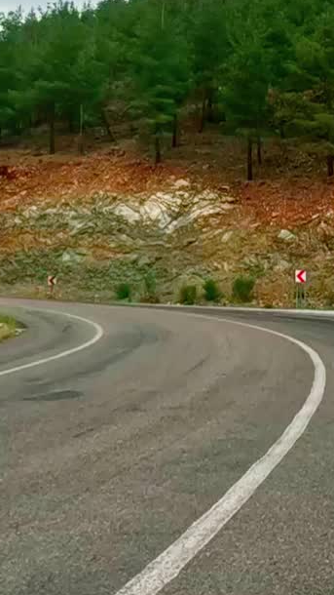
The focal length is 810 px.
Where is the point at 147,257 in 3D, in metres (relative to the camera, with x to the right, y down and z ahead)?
(-1.13, -2.40, 48.02)

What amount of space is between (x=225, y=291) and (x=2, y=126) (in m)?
34.6

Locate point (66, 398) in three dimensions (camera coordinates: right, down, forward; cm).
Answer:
(-118, 119, 966)

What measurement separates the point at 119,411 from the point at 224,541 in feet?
14.2

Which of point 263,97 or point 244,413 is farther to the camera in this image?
point 263,97

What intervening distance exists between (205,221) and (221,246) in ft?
8.84

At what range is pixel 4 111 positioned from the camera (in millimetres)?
64735

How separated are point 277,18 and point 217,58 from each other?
5.23 metres

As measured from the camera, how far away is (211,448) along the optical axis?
6.69m

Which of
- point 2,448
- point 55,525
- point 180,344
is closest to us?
point 55,525

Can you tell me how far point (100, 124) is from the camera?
70924 mm

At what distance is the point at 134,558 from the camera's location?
13.6 feet

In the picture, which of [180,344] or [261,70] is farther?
[261,70]

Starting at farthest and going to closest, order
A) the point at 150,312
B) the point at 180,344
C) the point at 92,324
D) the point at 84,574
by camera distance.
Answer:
the point at 150,312 → the point at 92,324 → the point at 180,344 → the point at 84,574

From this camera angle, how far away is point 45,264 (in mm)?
50492

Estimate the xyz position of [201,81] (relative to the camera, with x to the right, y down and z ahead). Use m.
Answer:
(2.62, -16.47, 61.67)

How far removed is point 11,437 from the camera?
7337mm

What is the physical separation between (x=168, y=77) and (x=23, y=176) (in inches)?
483

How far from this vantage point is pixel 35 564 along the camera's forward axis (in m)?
4.09

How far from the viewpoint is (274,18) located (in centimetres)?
5867

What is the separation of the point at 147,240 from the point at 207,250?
430 cm

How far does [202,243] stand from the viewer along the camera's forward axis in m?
47.1

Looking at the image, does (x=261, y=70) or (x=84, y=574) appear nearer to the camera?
(x=84, y=574)
